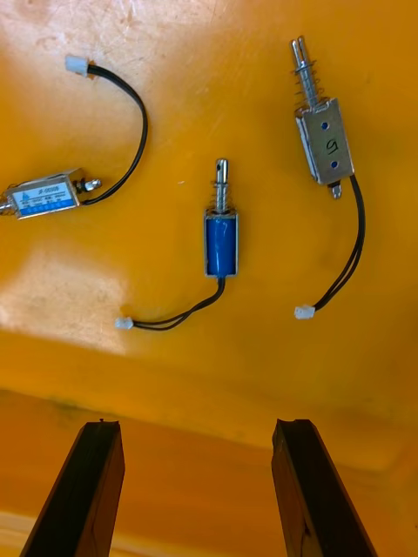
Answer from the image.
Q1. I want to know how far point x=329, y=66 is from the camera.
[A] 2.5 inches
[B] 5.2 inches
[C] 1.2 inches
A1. B

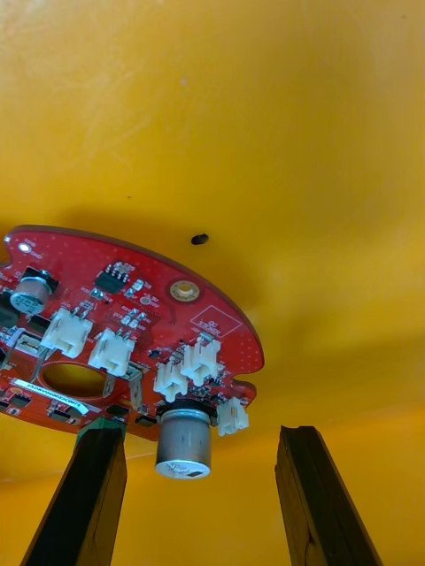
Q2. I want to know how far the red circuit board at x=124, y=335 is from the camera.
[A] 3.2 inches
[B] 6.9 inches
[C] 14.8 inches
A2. A

